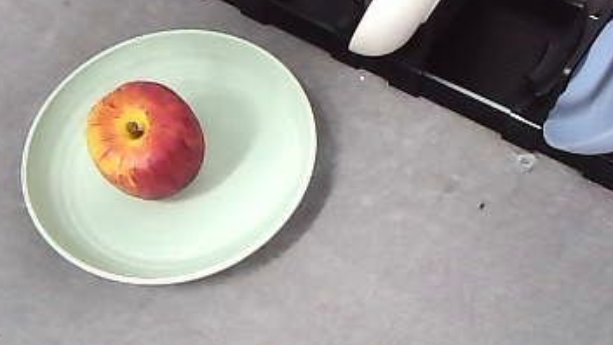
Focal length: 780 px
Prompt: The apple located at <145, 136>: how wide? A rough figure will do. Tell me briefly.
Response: Maybe 69mm.

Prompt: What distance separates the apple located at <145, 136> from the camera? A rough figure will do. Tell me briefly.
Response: 480mm, roughly.

